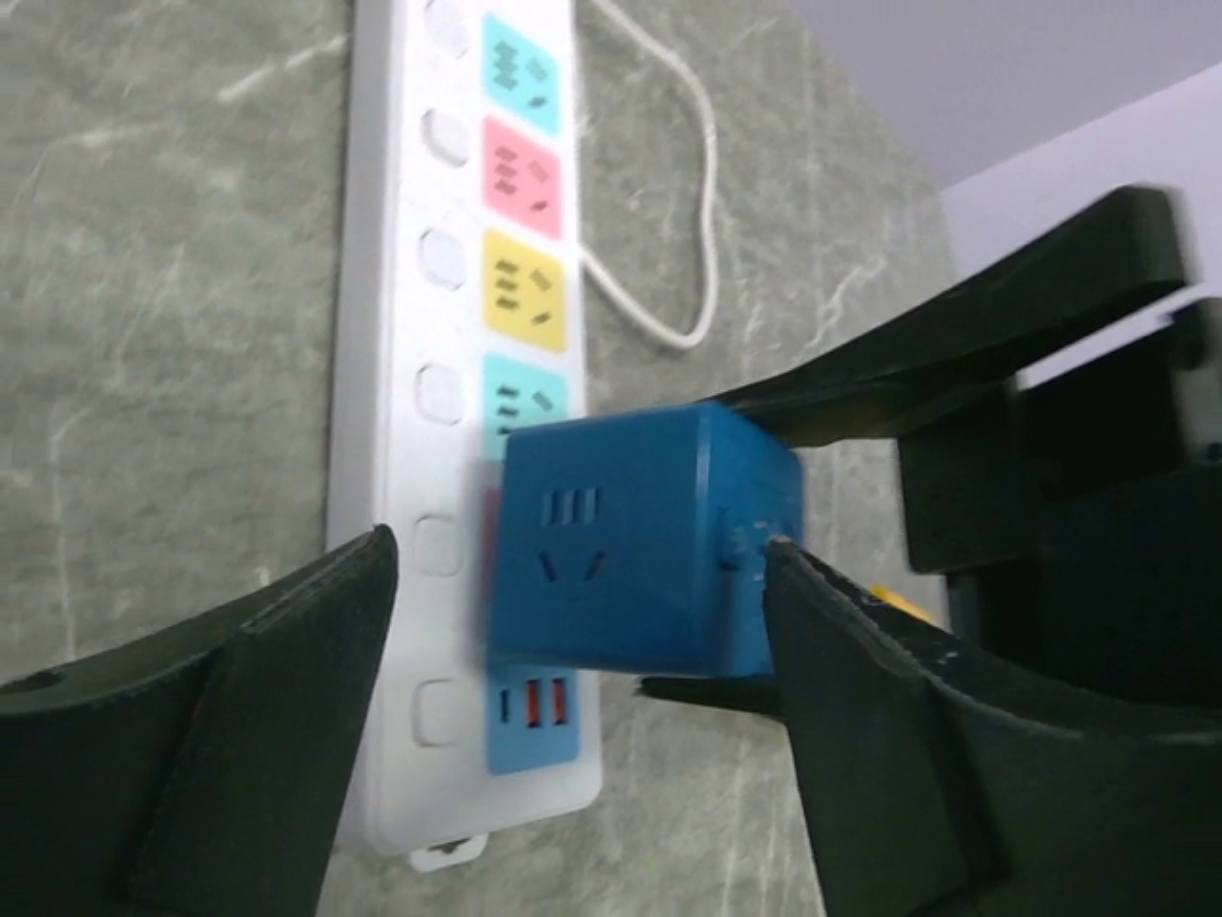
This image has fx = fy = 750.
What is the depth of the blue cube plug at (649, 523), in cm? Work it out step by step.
True size ≈ 5.7 cm
Endpoints: (637, 671), (660, 410)
Size in the image = √((660 − 637)² + (671 − 410)²) = 262 px
Distance from the camera = focal length × true size ÷ size in the image = 750 × 5.7 ÷ 262 = 16.3 cm
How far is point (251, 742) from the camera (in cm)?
9.1
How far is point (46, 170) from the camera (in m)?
0.174
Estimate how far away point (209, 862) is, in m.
0.082
